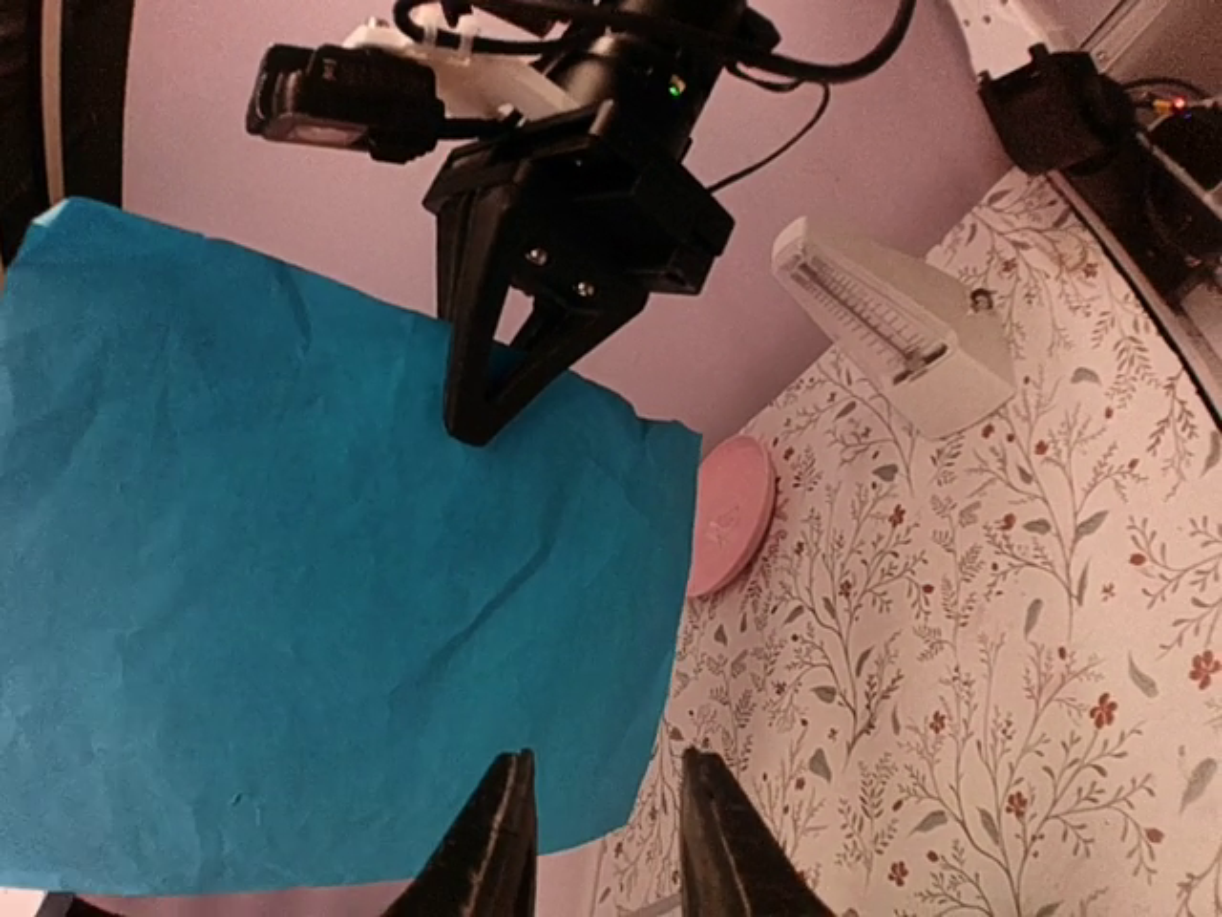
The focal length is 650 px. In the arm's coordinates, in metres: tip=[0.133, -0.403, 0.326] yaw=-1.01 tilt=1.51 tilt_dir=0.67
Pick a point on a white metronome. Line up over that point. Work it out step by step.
White metronome: pixel (900, 325)
Where the gripper would land: (1184, 852)
Error right in the image ≈ 0.055 m (measured in the arm's xy plane; from this camera angle, the point appears left of the landing spot)
Error up in the image ≈ 0.361 m
Image right, in the arm's axes = (cos(yaw), sin(yaw)) = (cos(-1.01), sin(-1.01)) = (0.532, -0.847)
Image up, in the arm's axes = (-sin(yaw), cos(yaw)) = (0.847, 0.532)
Move = error right × image right + error up × image up = 0.055 × (0.532, -0.847) + 0.361 × (0.847, 0.532) = (0.335, 0.145) m
Target = tip + move = (0.133, -0.403) + (0.335, 0.145) = (0.468, -0.258) m
Distance to move = √(0.335² + 0.145²) = 0.365 m
Lined up to begin with (within 0.02 m)? 0.365 ≥ 0.02, so no
